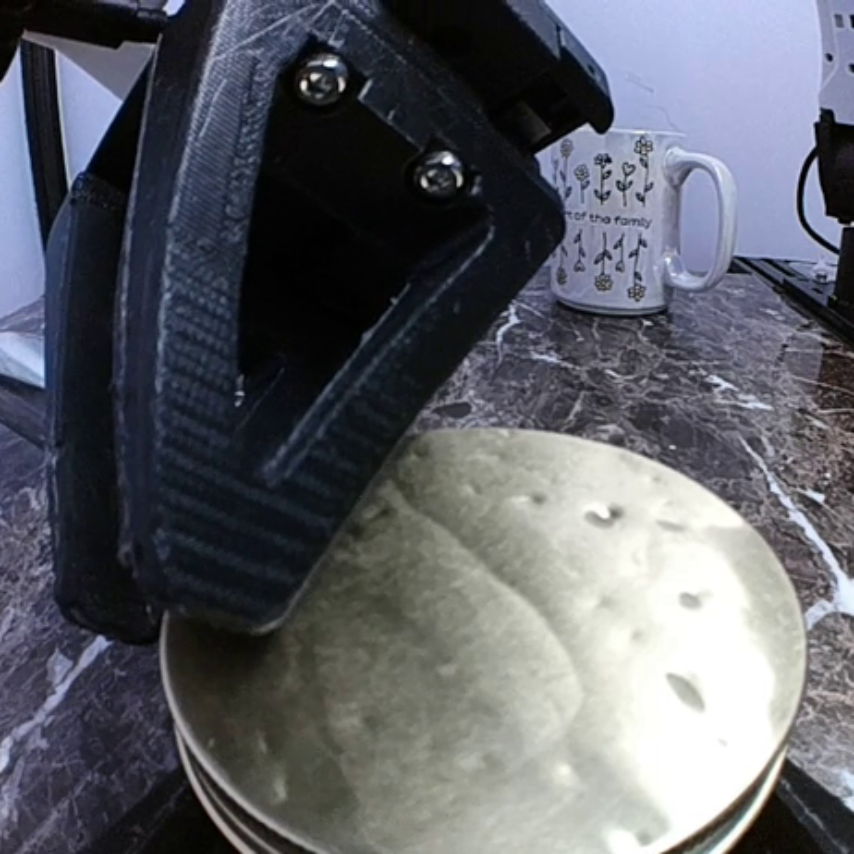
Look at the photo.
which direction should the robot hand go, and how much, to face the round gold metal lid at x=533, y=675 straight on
0.005 m right, 0.039 m up
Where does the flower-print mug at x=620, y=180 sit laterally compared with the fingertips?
0.087 m right
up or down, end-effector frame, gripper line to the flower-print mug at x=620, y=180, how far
0.091 m up
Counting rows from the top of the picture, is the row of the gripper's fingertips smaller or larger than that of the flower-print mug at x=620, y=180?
larger
